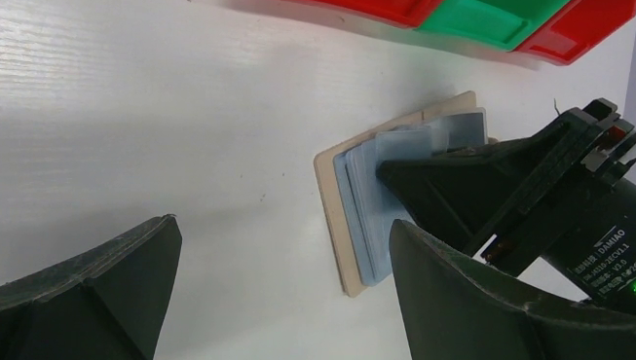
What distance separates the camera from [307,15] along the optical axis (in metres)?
0.241

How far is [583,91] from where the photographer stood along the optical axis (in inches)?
21.11

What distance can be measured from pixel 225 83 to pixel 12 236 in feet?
0.380

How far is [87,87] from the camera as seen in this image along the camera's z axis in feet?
0.558

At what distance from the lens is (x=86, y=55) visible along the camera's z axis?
0.552ft

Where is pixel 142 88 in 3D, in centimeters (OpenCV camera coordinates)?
(-7.9, -4.1, 18.5)

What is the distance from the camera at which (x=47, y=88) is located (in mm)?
160

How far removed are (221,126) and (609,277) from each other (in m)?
0.200

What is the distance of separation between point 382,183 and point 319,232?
0.058 meters

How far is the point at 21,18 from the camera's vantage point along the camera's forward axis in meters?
0.152

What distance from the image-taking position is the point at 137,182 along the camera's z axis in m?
0.189

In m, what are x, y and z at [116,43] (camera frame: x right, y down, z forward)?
(-0.086, -0.058, 0.175)

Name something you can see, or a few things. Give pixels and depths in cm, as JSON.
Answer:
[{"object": "holder", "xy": [328, 206], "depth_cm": 27.2}]

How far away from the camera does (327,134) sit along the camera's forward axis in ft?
0.863

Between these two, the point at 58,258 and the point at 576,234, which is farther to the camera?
the point at 576,234

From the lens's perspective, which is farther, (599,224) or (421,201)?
(421,201)

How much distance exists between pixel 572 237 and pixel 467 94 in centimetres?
18.2

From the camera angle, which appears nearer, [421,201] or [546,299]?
[546,299]
